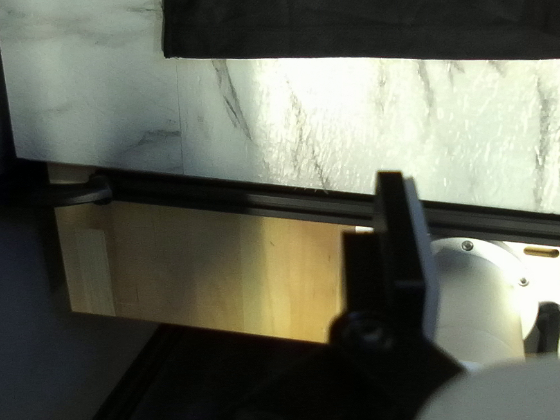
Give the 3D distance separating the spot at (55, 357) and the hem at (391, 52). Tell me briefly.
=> The spot at (55, 357) and the hem at (391, 52) are 49.5 centimetres apart.
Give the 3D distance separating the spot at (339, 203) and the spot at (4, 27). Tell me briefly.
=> The spot at (339, 203) and the spot at (4, 27) are 31.4 centimetres apart.
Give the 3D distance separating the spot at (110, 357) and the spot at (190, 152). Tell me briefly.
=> The spot at (110, 357) and the spot at (190, 152) are 40.2 centimetres apart.
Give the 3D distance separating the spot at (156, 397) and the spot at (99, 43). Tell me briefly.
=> The spot at (156, 397) and the spot at (99, 43) are 52.2 centimetres apart.
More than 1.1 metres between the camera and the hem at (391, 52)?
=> no
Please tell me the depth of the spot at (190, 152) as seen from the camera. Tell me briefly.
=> From the viewpoint of this photo, the spot at (190, 152) is 59.7 centimetres away.
